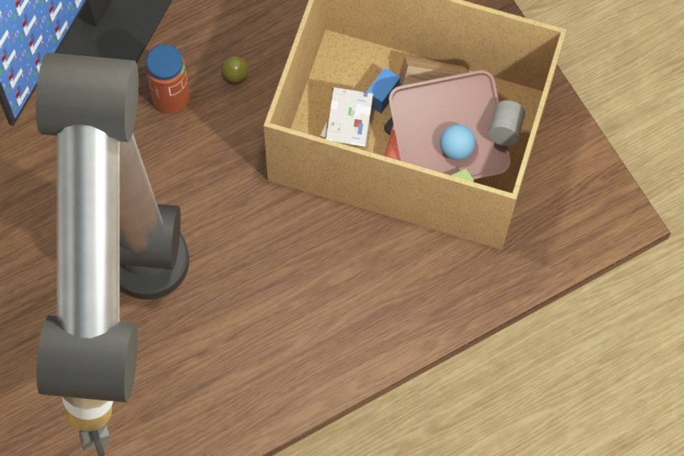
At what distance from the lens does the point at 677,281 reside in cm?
379.9

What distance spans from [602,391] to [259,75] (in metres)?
1.19

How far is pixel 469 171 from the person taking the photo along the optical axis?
110.74 inches

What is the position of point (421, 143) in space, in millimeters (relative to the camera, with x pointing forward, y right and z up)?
(2820, 128, 136)

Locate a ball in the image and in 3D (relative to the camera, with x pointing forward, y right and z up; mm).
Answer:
(235, 69), at (2910, -177, 263)

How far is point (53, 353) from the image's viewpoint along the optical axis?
2113 mm

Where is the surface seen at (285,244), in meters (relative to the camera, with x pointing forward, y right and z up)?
(2.844, -0.092, -0.026)

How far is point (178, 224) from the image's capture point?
8.950ft

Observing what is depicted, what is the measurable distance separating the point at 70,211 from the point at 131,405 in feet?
2.31

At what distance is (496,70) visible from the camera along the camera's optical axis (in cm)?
292.7

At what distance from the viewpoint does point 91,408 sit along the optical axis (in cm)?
220.5

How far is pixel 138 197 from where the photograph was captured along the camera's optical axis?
7.980 feet

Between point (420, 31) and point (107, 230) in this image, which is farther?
point (420, 31)

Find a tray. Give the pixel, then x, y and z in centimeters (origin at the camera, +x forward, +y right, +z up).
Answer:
(442, 111), at (282.1, 16.1, 18.8)

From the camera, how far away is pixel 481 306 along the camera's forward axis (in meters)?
2.81

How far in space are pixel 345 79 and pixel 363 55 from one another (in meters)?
0.05

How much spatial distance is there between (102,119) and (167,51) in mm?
738

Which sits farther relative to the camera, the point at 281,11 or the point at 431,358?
the point at 281,11
